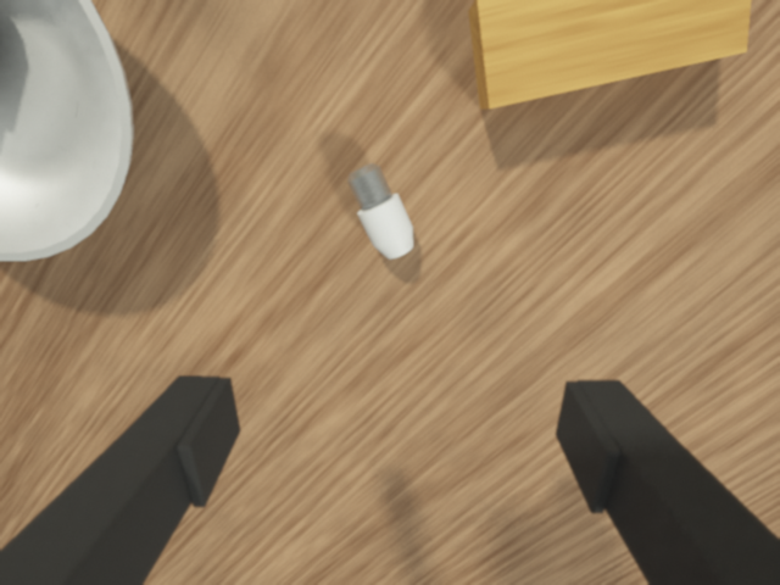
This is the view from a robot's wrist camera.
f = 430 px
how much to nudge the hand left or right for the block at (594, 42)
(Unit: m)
0.058 m right
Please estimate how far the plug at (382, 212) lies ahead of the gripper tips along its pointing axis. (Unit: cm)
7.6 cm
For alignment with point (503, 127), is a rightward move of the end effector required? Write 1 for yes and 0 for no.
1
